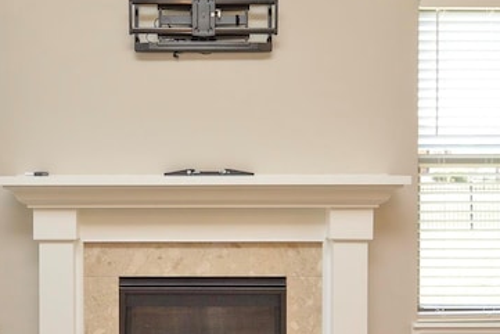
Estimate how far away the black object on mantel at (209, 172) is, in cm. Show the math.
Endpoints: (164, 172), (253, 172)
True size ≈ 39.1 cm
Apparent size = 253 - 164 = 89 px
Focal length ≈ 540 px
Depth = focal length · true size / apparent size = 540 · 39.1 / 89 = 237.2 cm
